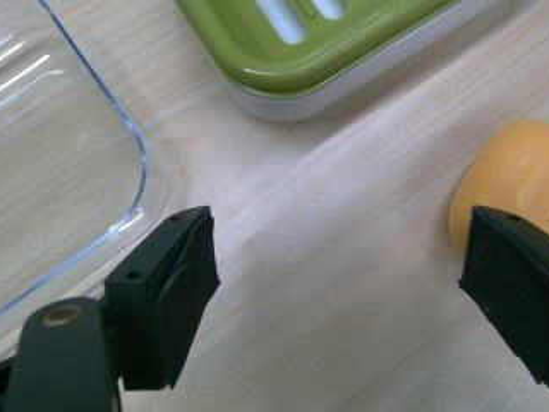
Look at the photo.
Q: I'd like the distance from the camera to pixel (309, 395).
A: 4.9 in
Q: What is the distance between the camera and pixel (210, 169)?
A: 5.4 in
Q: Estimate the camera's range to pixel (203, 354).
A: 5.1 in
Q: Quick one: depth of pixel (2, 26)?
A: 6.0 in
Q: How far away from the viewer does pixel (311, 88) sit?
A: 4.2 in
